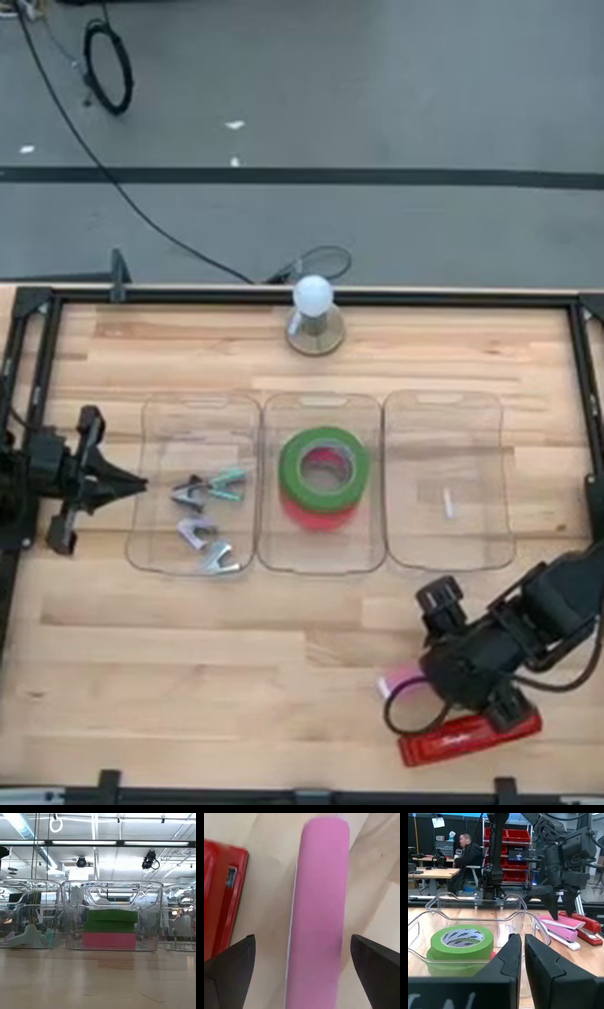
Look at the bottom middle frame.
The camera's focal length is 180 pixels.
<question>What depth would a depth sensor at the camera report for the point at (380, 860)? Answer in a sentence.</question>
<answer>The z-distance from the camera to the point at (380, 860) is 0.182 metres.</answer>
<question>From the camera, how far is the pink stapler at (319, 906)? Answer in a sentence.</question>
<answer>The camera sees the pink stapler at (319, 906) at a depth of 0.101 metres.</answer>
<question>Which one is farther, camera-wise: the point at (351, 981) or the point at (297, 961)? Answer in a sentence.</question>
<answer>Checking the point at (351, 981) against the point at (297, 961), the farther from the camera turns out to be the point at (351, 981).</answer>
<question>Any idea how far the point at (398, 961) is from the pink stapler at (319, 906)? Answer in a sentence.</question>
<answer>distance from the point at (398, 961) to the pink stapler at (319, 906) is roughly 0.046 metres</answer>
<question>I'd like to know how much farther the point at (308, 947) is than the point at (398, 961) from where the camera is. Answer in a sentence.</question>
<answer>Taking the point at (398, 961) as the reference, the point at (308, 947) is farther away by 0.028 metres.</answer>
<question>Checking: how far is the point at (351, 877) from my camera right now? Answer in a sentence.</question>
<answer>From the look of it, the point at (351, 877) is 0.179 metres from the camera.</answer>
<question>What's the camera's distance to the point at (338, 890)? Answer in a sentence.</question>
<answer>The distance between the camera and the point at (338, 890) comes out to 0.101 metres.</answer>
